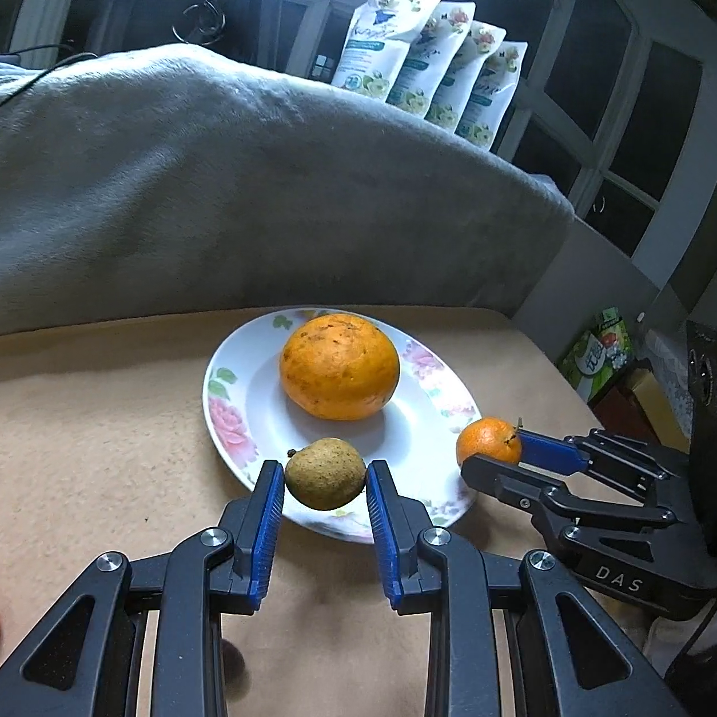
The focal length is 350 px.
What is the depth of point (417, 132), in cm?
20.3
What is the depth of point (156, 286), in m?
0.199
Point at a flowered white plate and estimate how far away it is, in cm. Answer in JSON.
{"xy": [254, 424], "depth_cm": 19.4}
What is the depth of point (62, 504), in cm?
13.5
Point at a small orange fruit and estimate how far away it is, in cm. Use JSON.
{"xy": [492, 437], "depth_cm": 16.2}
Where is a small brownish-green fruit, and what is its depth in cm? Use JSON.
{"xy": [324, 475], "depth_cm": 11.3}
